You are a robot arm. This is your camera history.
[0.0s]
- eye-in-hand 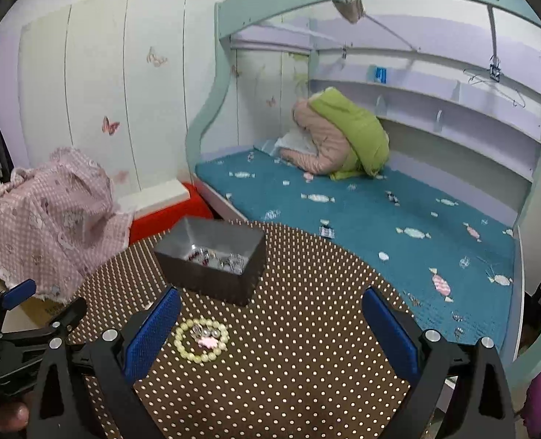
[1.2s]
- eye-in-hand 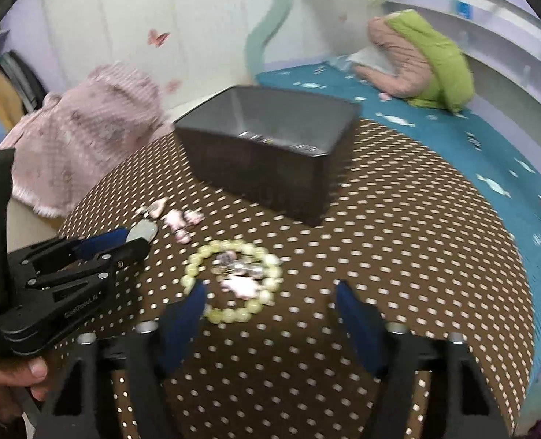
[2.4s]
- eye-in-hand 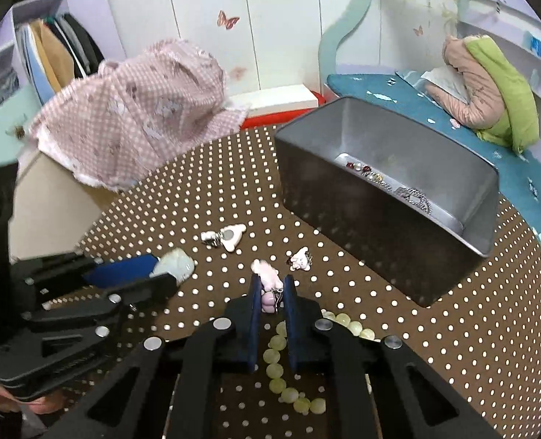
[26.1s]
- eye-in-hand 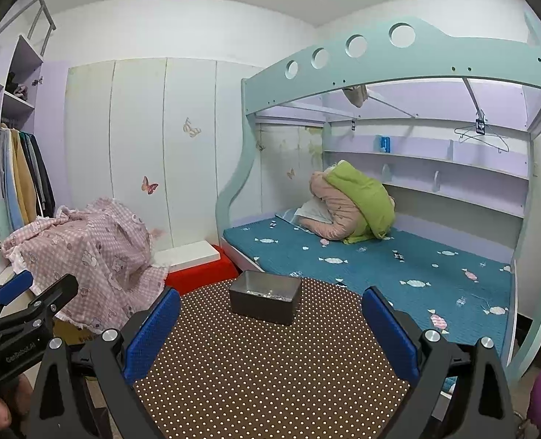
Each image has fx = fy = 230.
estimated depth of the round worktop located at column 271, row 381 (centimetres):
30
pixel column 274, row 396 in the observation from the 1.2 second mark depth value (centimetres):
10
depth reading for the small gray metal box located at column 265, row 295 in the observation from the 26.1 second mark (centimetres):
44
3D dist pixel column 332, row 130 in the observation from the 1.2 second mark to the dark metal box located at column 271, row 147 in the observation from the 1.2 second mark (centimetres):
10
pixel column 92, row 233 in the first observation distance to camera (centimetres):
89
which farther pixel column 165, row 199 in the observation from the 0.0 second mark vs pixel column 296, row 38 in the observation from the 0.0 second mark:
pixel column 296, row 38 in the observation from the 0.0 second mark
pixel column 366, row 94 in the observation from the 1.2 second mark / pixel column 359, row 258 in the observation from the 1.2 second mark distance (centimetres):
114
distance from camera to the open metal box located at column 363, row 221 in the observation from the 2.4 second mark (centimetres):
12
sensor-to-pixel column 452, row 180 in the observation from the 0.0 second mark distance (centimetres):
113
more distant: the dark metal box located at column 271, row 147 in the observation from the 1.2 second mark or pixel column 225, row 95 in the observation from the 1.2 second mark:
pixel column 225, row 95 in the observation from the 1.2 second mark
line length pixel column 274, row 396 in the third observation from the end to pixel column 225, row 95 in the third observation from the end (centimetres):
27
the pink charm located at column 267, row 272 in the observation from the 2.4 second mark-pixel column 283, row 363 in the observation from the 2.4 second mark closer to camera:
pixel column 283, row 363 in the observation from the 2.4 second mark
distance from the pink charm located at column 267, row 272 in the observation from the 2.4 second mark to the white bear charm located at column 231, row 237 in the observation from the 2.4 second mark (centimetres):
4
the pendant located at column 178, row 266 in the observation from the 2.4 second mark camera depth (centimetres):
15
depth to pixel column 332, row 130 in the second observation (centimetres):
20
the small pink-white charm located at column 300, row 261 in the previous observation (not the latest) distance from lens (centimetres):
15
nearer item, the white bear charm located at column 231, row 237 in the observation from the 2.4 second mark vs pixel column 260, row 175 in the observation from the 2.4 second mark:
white bear charm located at column 231, row 237 in the observation from the 2.4 second mark
